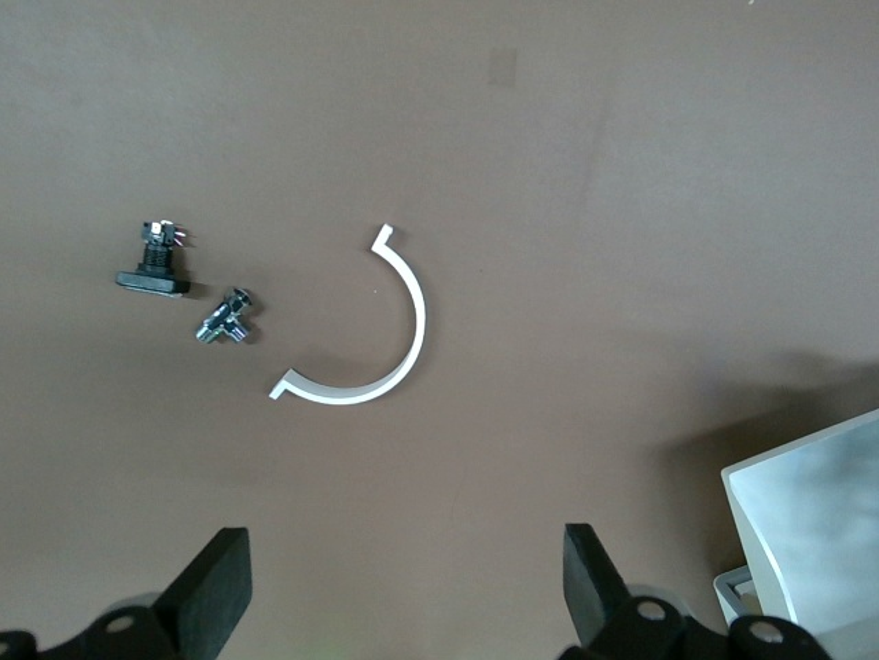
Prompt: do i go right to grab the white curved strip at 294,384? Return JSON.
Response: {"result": false}

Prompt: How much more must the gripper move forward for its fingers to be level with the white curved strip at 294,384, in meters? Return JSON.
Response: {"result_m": 0.343}

